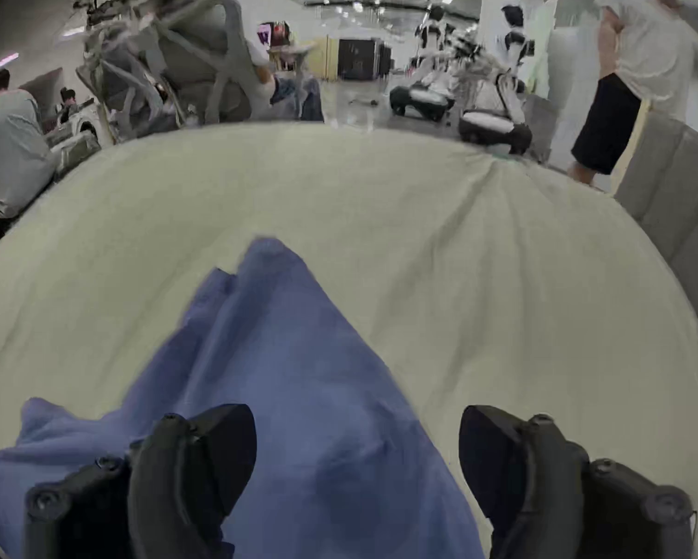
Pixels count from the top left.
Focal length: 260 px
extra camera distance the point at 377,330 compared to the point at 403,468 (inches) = 3.0
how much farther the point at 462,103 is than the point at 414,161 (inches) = 86.2
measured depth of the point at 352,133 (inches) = 22.2
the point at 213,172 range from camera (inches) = 16.0
